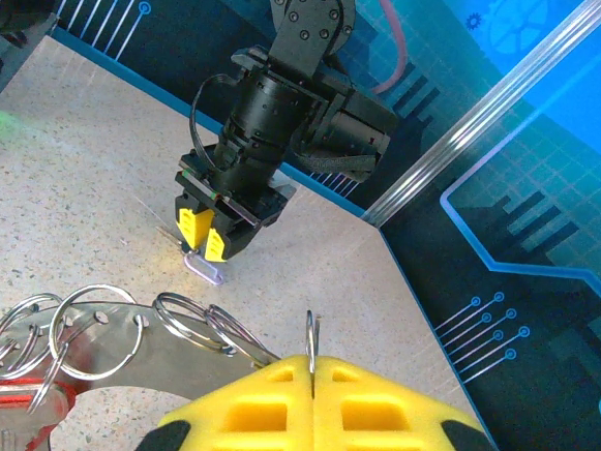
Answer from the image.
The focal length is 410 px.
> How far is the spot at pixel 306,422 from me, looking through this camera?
6.3cm
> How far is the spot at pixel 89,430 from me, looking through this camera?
25.1cm
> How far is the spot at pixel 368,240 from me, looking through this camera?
83.8cm
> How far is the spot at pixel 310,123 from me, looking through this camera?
32.1cm
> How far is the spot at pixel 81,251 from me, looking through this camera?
33.9cm
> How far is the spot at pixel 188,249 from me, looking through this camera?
42.9cm
